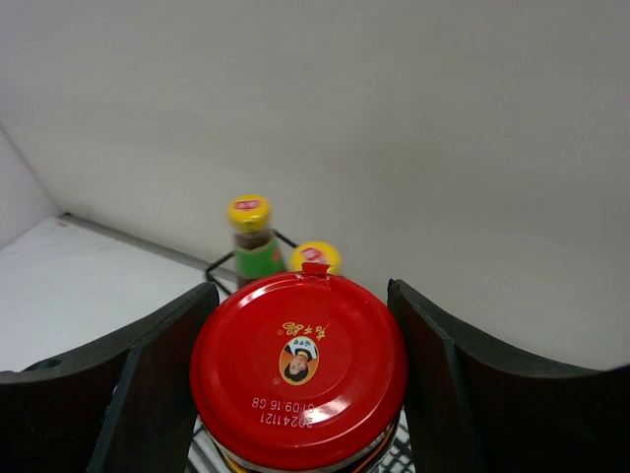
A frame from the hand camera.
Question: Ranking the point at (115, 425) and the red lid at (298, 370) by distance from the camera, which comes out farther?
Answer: The red lid at (298, 370).

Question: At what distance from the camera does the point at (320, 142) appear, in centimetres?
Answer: 44.3 cm.

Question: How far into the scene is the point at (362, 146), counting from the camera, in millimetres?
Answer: 422 mm.

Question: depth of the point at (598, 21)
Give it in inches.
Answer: 10.8 in.

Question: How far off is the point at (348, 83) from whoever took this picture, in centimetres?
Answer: 38.2 cm.

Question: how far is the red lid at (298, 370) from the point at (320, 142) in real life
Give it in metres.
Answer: 0.365 m.

